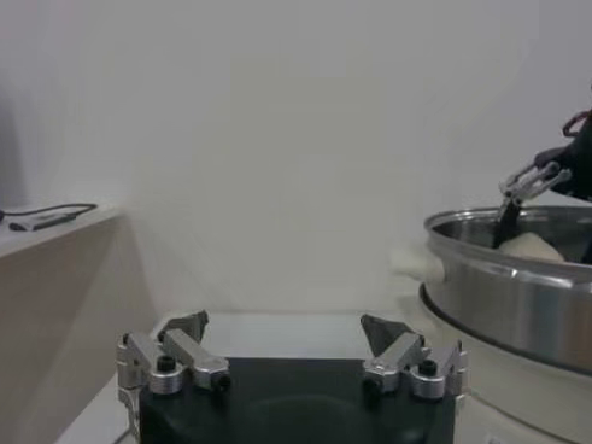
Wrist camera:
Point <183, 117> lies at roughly sixty-eight centimetres from the camera.
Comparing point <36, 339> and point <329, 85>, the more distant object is point <36, 339>.
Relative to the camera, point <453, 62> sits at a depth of sixty-four centimetres.
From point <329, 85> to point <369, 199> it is twenty centimetres.
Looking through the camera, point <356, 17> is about sixty-four centimetres away.
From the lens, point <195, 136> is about sixty-eight centimetres away.
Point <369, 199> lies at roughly sixty-eight centimetres from the camera.
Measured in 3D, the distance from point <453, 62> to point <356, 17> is seventeen centimetres.
